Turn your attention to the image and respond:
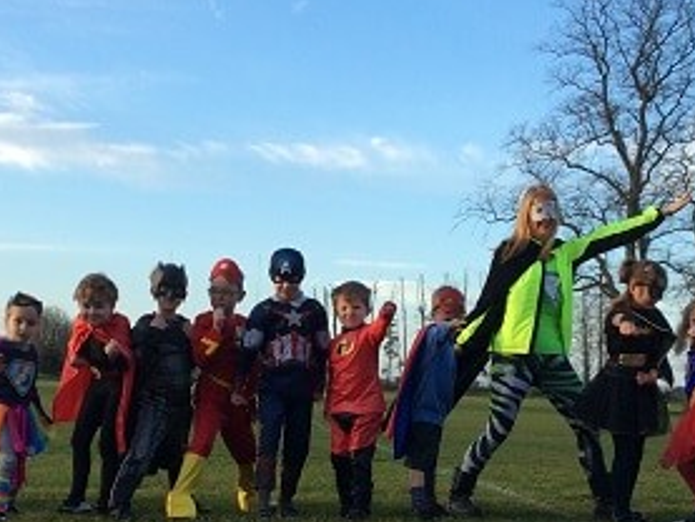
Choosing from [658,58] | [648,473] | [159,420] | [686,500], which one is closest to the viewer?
[159,420]

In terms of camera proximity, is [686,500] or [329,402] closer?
[329,402]

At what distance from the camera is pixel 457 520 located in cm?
809

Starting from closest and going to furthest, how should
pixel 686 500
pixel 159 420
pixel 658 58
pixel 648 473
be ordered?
pixel 159 420 < pixel 686 500 < pixel 648 473 < pixel 658 58

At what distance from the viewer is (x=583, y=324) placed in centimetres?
6188

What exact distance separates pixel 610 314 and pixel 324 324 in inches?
82.7

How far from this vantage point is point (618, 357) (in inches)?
332

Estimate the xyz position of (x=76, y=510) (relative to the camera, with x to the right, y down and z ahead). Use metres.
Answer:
(-2.01, 1.85, 8.49)

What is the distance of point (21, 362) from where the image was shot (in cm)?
849

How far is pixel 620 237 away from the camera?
8.51m

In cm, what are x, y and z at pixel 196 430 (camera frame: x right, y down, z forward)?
(-108, 121, 825)

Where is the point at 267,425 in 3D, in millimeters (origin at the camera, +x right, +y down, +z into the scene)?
(-583, 1195, 8390)

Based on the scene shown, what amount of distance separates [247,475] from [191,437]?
0.77 m

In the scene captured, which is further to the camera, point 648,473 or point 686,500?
point 648,473

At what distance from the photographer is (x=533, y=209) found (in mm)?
8543

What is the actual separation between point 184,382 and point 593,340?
58.1 metres

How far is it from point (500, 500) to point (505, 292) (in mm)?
2424

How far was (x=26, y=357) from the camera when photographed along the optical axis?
854 cm

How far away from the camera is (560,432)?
1031 inches

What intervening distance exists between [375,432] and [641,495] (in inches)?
163

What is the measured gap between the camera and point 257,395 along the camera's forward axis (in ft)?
27.9

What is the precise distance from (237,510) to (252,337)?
150 cm
